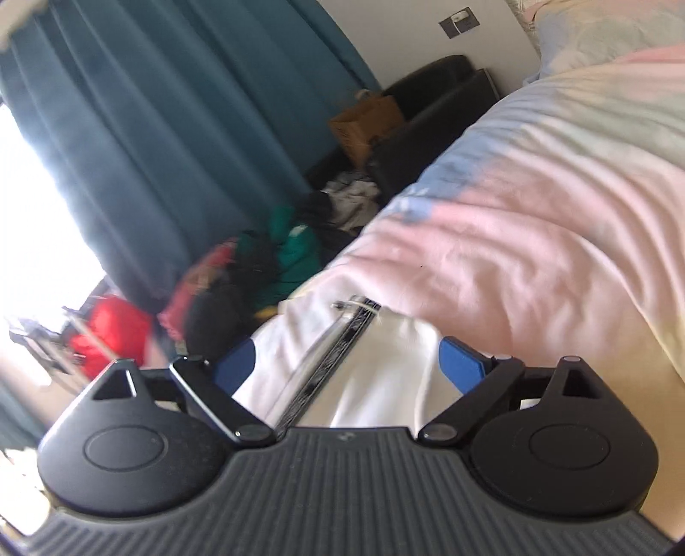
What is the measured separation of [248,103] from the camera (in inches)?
50.46

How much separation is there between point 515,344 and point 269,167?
137.9cm

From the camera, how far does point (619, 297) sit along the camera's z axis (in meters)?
0.158

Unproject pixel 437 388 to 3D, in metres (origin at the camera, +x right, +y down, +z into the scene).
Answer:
(0.062, 0.086, 0.206)

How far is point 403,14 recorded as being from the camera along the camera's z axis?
105.6 centimetres

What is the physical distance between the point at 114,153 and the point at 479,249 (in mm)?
1451

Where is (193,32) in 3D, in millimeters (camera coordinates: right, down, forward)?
(-760, -1147, 1098)

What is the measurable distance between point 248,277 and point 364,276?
631 millimetres

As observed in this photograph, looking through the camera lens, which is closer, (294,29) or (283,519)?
(283,519)

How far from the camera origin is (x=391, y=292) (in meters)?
0.310

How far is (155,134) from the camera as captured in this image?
3.693ft

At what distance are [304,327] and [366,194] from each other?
33.23 inches

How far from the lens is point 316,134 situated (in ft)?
4.824

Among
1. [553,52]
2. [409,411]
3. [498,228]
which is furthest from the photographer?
[553,52]

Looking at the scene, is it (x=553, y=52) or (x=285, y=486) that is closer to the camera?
(x=285, y=486)

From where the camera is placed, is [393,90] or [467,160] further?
[393,90]

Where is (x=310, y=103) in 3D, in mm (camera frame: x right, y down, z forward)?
(-192, -819, 1438)

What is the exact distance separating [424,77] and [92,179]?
1517 mm

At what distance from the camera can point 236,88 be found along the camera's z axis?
1.246m

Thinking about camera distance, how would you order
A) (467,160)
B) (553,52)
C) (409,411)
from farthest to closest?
(553,52) > (467,160) > (409,411)

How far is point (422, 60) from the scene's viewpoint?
3.986ft

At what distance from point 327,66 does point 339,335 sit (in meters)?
1.612

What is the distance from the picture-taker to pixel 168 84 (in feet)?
3.624
